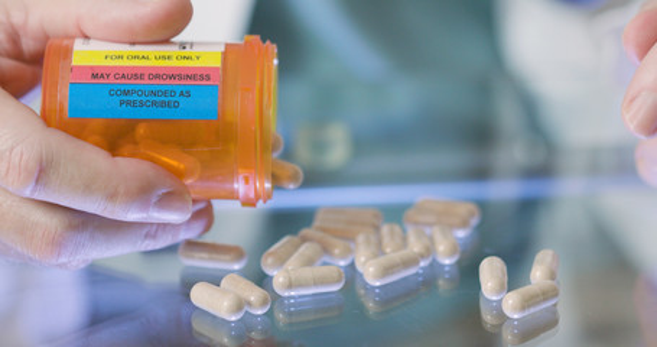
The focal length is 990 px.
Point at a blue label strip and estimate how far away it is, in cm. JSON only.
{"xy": [143, 101], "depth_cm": 26.1}
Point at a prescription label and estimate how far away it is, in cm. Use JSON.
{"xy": [145, 80], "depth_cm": 26.2}
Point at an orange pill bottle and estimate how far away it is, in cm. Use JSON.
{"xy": [171, 109], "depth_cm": 26.2}
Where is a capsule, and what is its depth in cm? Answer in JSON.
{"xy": [309, 281], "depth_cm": 27.5}
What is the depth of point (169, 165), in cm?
26.1
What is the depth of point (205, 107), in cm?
26.1
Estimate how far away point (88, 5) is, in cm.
27.6
